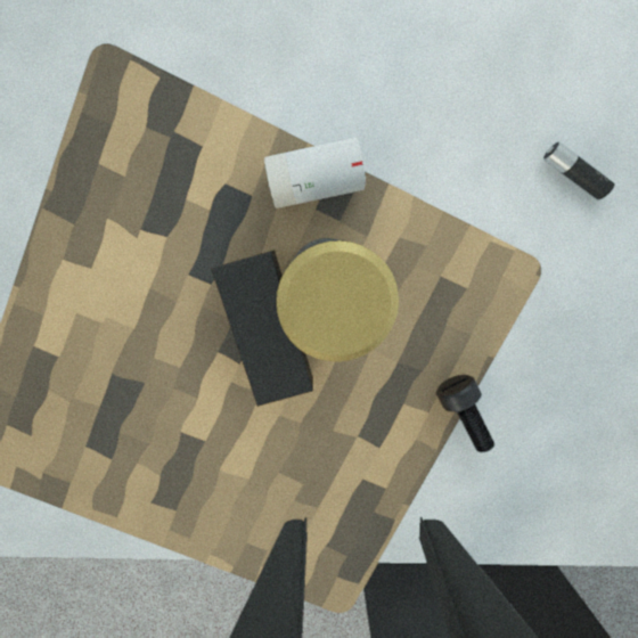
How far would my fingertips travel in a straight line to get to the box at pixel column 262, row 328 (cm)? roughly 18.8 cm
How far would my fingertips travel in a straight line to get to the bolt (cm)? roughly 21.1 cm
How far would my fingertips travel in a straight line to get to the spot at pixel column 539, row 124 (cm)? roughly 29.9 cm
How far would my fingertips travel in a straight line to get to the battery seen at column 316, row 172 (cm)? roughly 21.3 cm
How far would my fingertips travel in a straight line to get to the battery seen at column 579, row 171 (cm)? roughly 28.7 cm
